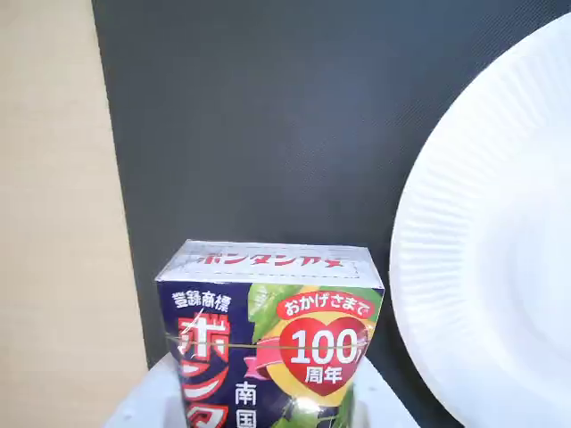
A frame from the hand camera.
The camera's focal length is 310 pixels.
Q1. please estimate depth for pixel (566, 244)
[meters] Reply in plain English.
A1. I'd estimate 0.113m.

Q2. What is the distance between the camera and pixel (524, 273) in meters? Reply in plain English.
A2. I'd estimate 0.118m.

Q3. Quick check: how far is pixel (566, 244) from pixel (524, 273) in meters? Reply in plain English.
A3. Somewhere around 0.018m.

